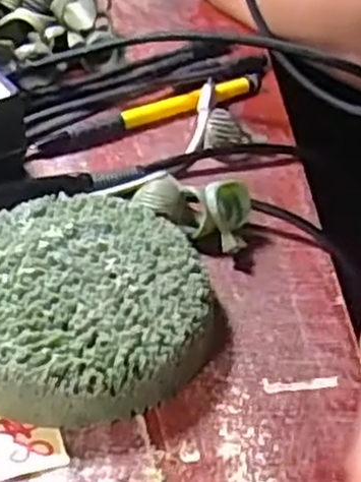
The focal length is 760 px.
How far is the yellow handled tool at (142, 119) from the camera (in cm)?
40.7
